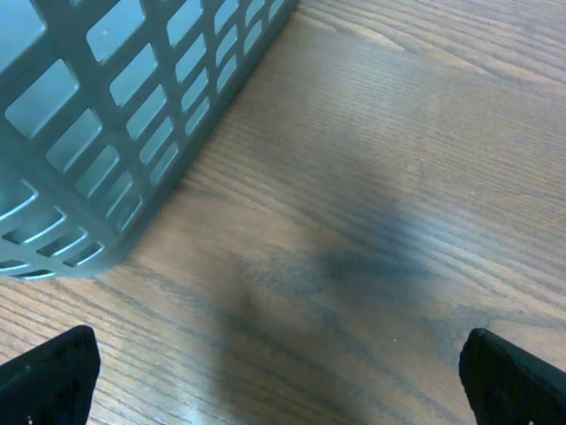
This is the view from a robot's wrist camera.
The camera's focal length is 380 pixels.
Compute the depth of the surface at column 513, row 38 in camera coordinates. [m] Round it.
About 0.32 m.
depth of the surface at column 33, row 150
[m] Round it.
About 0.11 m.
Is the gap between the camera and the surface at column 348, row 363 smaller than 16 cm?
No.
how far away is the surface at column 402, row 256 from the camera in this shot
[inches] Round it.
About 9 in.
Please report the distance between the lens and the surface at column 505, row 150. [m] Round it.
About 0.28 m.
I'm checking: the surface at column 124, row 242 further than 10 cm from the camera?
Yes.
